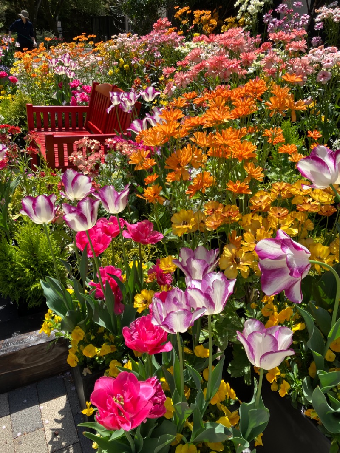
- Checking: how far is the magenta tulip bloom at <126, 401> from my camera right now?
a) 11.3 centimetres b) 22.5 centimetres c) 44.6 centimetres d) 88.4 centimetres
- d) 88.4 centimetres
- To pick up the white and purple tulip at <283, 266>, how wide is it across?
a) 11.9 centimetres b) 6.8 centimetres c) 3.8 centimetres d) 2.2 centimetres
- b) 6.8 centimetres
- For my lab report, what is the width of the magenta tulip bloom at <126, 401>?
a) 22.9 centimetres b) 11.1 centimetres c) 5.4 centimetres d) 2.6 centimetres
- b) 11.1 centimetres
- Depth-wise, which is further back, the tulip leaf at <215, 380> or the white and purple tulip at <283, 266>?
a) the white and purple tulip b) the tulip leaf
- b) the tulip leaf
